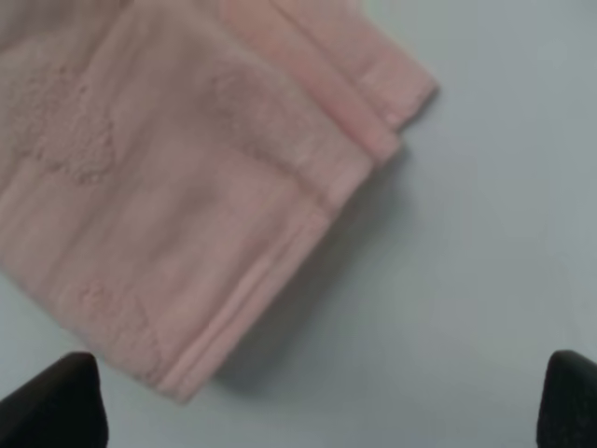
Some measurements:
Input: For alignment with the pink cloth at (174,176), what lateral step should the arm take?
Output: left by 1.5 inches
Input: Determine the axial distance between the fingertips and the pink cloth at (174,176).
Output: 2.8 inches
